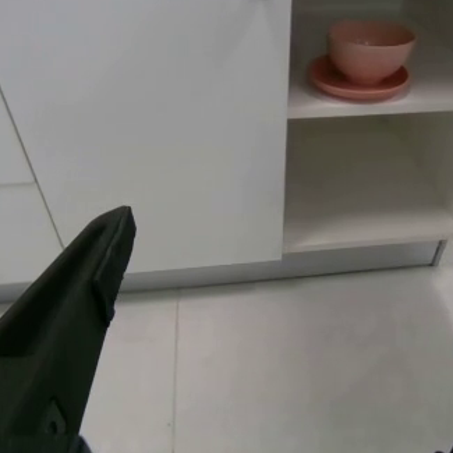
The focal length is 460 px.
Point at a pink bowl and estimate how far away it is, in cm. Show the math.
Location: (370, 57)
Edge pixels: (328, 51), (409, 54)
Span in pixels = √((409 - 328)² + (54 - 51)²) = 81 px
Physical span ≈ 12.5 cm
Depth = focal length × physical span / span in pixels = 460 × 12.5 / 81 = 71.0 cm
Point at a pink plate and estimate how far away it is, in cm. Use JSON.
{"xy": [326, 75], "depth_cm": 73.3}
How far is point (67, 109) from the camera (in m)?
0.622
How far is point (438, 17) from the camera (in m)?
0.889
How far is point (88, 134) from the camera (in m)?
0.646
